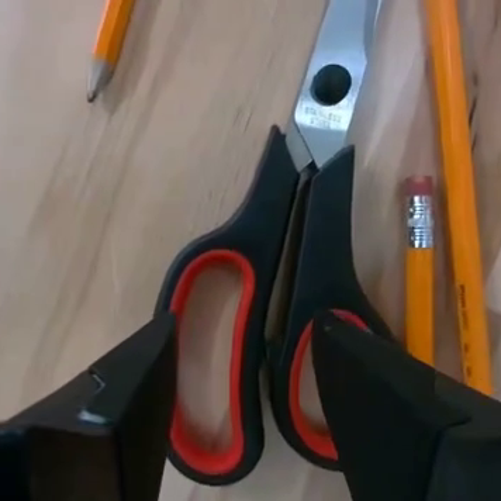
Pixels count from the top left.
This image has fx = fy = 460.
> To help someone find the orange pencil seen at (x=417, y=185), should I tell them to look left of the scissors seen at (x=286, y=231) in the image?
no
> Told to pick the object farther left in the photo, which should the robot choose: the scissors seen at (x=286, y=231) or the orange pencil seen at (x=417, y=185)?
the scissors
